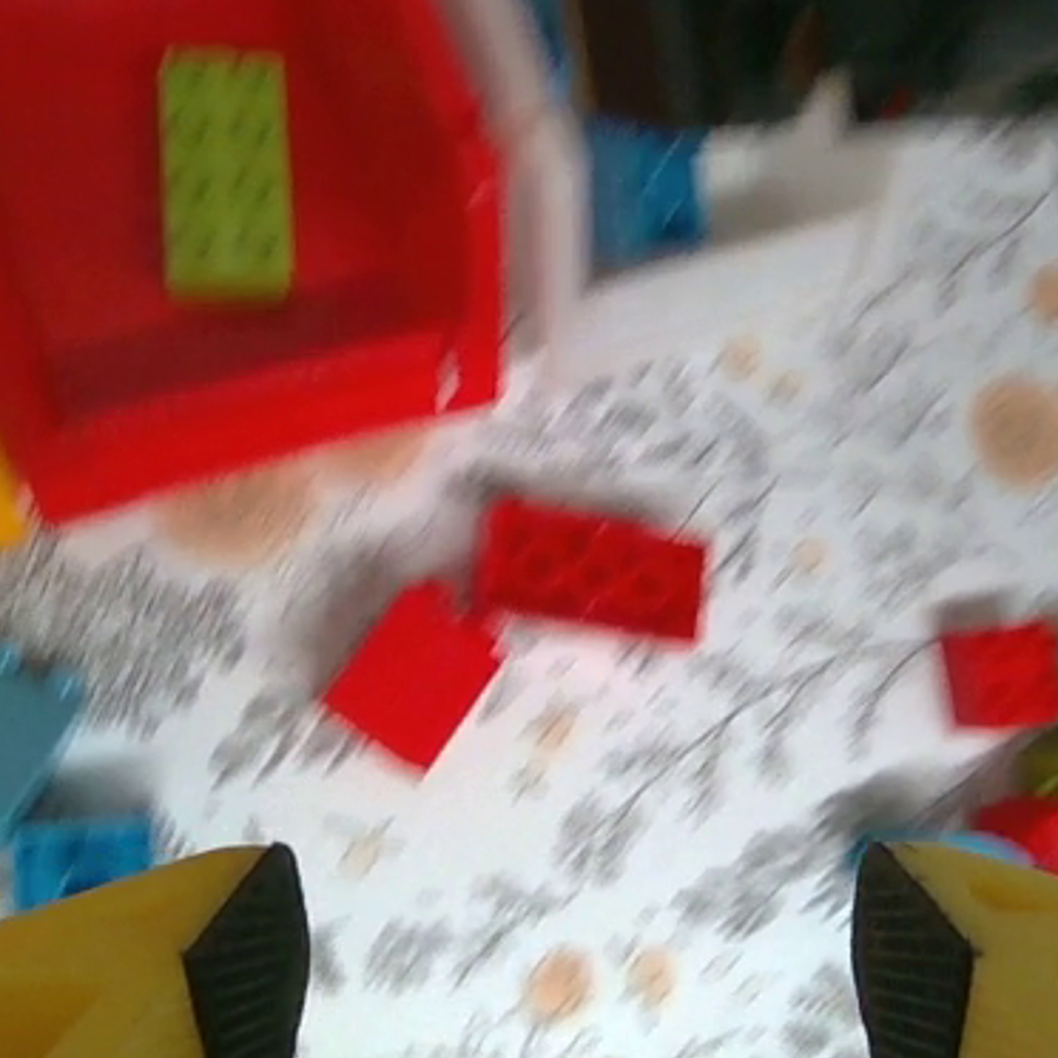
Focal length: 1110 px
A ruler laid along the lime green studded brick located at x=228, y=231 would read about 6.8 centimetres.
Width-wise, the lime green studded brick located at x=228, y=231 comes in at 3.2 centimetres.
Looking through the camera, the lime green studded brick located at x=228, y=231 is about 29.2 centimetres away.
